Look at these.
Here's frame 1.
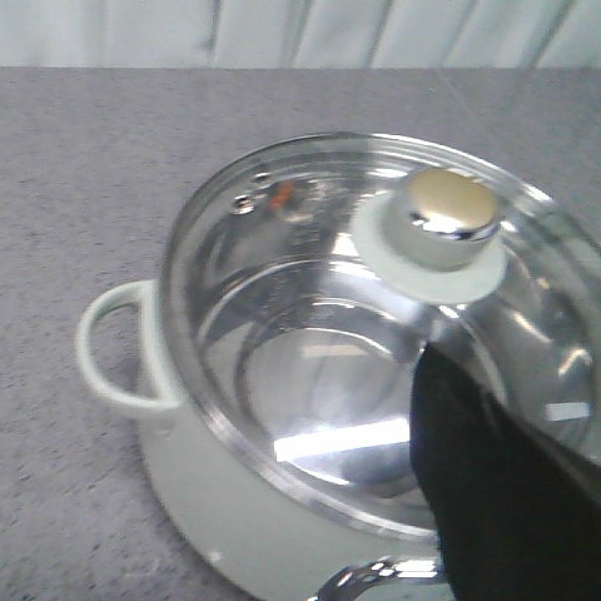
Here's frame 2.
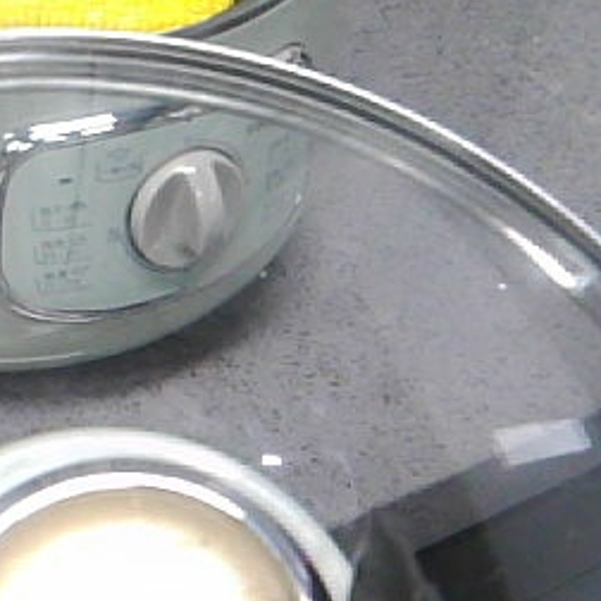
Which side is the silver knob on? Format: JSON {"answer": "left"}
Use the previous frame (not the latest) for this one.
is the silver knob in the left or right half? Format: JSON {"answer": "right"}
